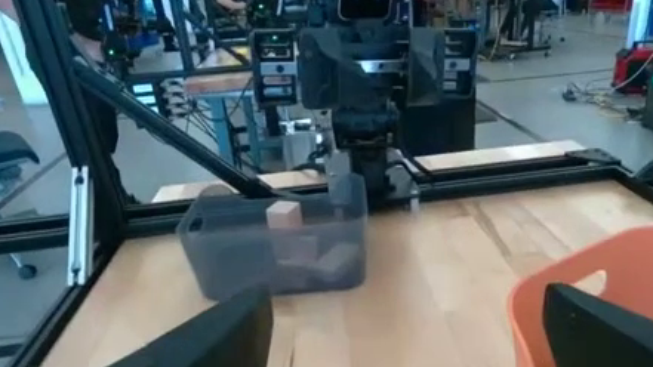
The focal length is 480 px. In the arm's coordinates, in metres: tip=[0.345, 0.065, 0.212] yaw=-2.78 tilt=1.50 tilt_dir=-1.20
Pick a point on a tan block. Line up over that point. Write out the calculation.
Tan block: pixel (286, 215)
Where the gripper would land: below the picture
Offset right in the picture ≈ -0.121 m
Offset up in the picture ≈ 0.394 m
Picture right, in the arm's axes = (cos(yaw), sin(yaw)) = (cos(-2.78), sin(-2.78)) = (-0.935, -0.354)
Picture up, in the arm's axes = (-sin(yaw), cos(yaw)) = (0.354, -0.935)
Move = offset right × picture right + offset up × picture up = -0.121 × (-0.935, -0.354) + 0.394 × (0.354, -0.935) = (0.253, -0.326) m
Goal = tip + move = (0.345, 0.065) + (0.253, -0.326) = (0.598, -0.261) m
Distance to move = √(0.253² + (-0.326)²) = 0.413 m
Lined up to begin with (within 0.02 m)? 0.413 ≥ 0.02, so no
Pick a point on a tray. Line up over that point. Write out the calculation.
Tray: pixel (276, 244)
Where the gripper would land: below the picture
Offset right in the picture ≈ -0.120 m
Offset up in the picture ≈ 0.323 m
Picture right, in the arm's axes = (cos(yaw), sin(yaw)) = (cos(-2.78), sin(-2.78)) = (-0.935, -0.354)
Picture up, in the arm's axes = (-sin(yaw), cos(yaw)) = (0.354, -0.935)
Move = offset right × picture right + offset up × picture up = -0.120 × (-0.935, -0.354) + 0.323 × (0.354, -0.935) = (0.227, -0.260) m
Goal = tip + move = (0.345, 0.065) + (0.227, -0.260) = (0.572, -0.195) m
Distance to move = √(0.227² + (-0.260)²) = 0.345 m
Lined up to begin with (within 0.02 m)? 0.345 ≥ 0.02, so no
